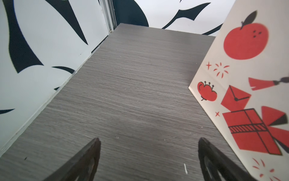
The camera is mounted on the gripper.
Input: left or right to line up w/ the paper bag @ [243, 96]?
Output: I'd say right.
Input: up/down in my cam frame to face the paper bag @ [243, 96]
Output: Go up to aim at the paper bag @ [243, 96].
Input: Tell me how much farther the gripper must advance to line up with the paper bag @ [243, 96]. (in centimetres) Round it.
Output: 4 cm more.
